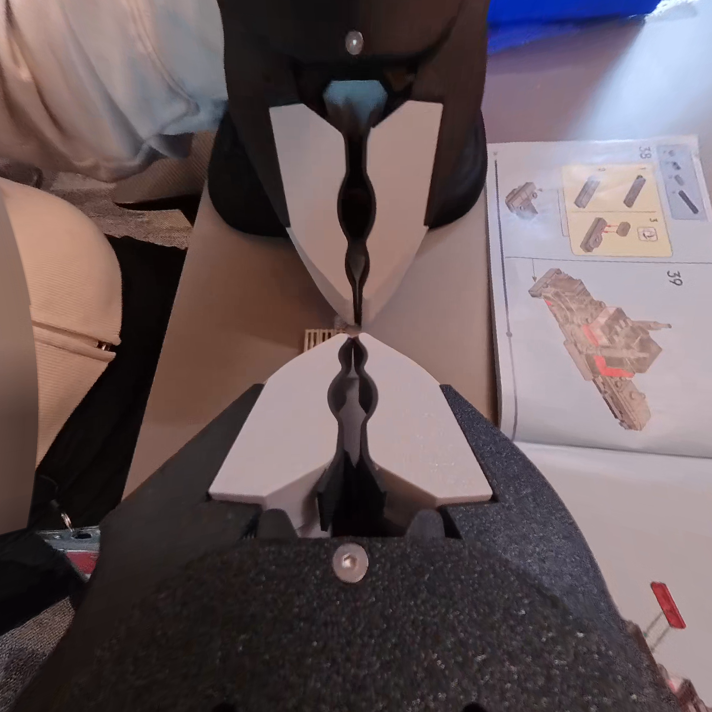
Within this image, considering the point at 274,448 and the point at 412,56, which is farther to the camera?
the point at 412,56

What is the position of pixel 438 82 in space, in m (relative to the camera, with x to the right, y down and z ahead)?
(0.029, -0.095, 0.104)

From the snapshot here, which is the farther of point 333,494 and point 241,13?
point 333,494

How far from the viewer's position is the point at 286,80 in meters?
0.104

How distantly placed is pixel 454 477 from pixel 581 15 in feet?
1.187

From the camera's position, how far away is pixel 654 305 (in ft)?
0.529

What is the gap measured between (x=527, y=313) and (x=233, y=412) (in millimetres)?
158

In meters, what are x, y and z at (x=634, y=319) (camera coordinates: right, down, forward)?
(0.149, -0.020, 0.160)

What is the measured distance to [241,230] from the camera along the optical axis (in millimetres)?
199

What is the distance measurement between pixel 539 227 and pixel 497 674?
0.209m

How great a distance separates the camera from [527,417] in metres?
0.150

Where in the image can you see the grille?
(317, 339)

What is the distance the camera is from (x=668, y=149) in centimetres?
19.0

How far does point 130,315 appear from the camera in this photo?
0.781ft

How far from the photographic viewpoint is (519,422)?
14.9 cm

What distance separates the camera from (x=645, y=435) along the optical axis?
0.142 metres

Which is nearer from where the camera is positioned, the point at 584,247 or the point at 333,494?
the point at 333,494

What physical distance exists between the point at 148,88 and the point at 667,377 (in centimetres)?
34.6
